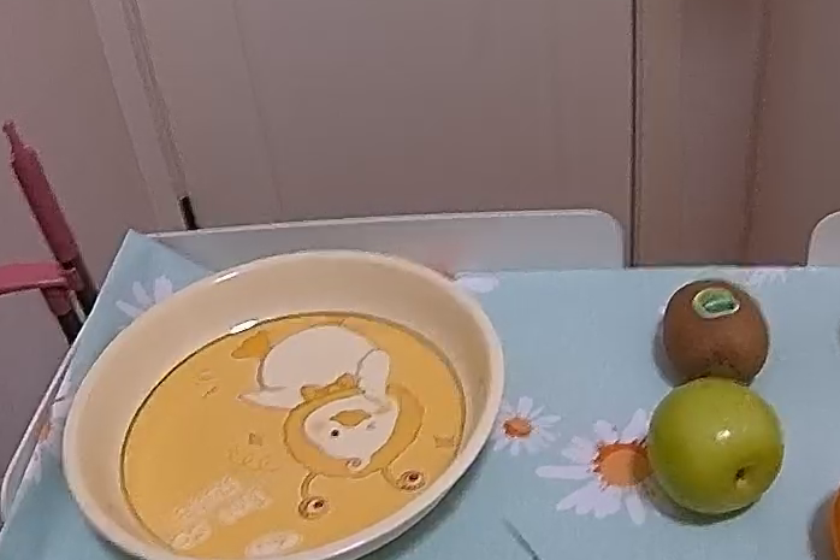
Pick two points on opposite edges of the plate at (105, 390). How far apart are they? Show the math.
Physical size: about 20.1 cm
Edges: (68, 489), (501, 345)
Size in pixels = sqrt((501 - 68)^2 + (489 - 345)^2) = 456 px
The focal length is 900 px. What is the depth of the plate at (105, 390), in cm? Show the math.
Distance = focal length * physical size / size in pixels = 900 * 20.1 / 456 = 39.7 cm
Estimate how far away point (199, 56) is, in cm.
129.1
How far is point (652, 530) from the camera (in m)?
0.36
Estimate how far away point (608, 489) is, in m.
0.38
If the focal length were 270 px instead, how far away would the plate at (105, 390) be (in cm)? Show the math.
Distance = focal length * physical size / size in pixels = 270 * 20.1 / 456 = 11.9 cm
